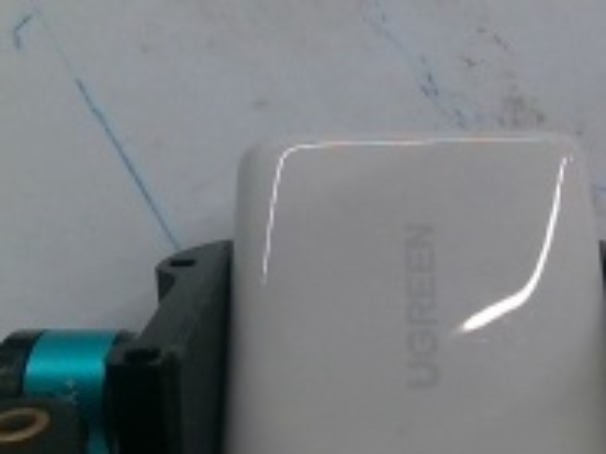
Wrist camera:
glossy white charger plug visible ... yes
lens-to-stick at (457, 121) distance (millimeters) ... stick not found
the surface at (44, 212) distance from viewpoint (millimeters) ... 127
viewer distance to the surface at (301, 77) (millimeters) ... 134
